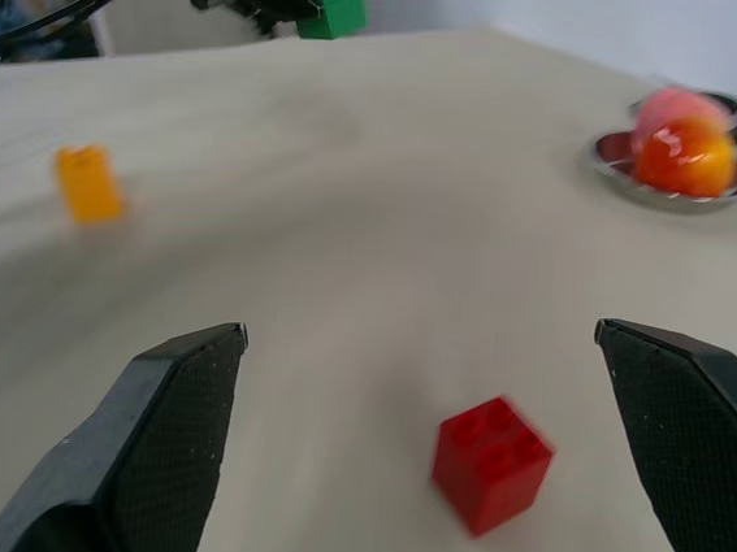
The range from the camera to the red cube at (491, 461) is 0.178 metres.
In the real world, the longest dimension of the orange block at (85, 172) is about 0.046 metres.
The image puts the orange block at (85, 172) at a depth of 0.327 metres.
